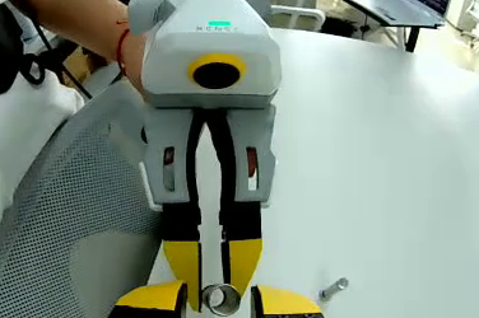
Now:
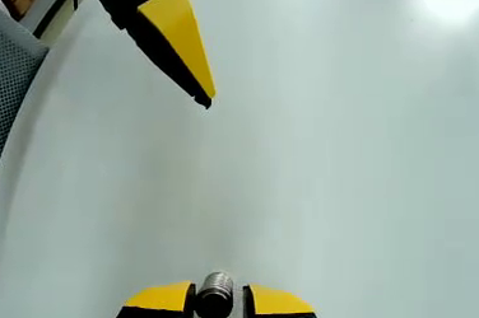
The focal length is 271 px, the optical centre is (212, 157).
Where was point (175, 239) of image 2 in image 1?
[297, 269]
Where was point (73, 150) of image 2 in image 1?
hidden
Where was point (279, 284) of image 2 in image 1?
[351, 287]
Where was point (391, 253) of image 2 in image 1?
[406, 268]
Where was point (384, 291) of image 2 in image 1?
[405, 289]
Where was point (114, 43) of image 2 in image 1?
hidden
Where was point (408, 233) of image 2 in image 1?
[414, 257]
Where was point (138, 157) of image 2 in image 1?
[271, 228]
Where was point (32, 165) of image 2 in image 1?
hidden
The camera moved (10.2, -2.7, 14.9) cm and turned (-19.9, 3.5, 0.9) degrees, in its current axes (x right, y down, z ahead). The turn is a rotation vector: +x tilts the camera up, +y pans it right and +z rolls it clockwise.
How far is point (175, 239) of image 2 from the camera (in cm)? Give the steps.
In image 1: (297, 269)
Lens distortion: too large to triangulate
Depth by eye ≈ 15.9 cm
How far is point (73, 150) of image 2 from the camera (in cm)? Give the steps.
In image 1: hidden, so can't triangulate
Depth by eye ≈ 18.2 cm
